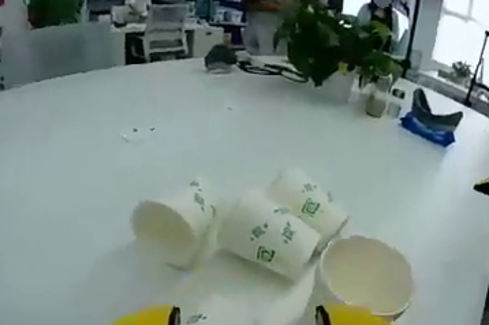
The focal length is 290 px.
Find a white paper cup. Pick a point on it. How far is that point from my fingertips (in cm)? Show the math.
Where the fingertips would meet: pixel (241, 284), depth ≈ 12.4 cm
White paper cup: pixel (168, 227), depth ≈ 25.0 cm
Ahead = object depth - fingertip depth = 25.0 - 12.4 = 12.6 cm
Right of the fingertips ≈ -6.8 cm
Down from the fingertips ≈ -0.1 cm
Straight-line distance = √(ahead² + right² + down²) = √(12.6² + (-6.8)² + (-0.1)²) = 14.3 cm
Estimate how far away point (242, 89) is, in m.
0.818
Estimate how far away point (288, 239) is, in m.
0.248
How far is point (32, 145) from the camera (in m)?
0.420
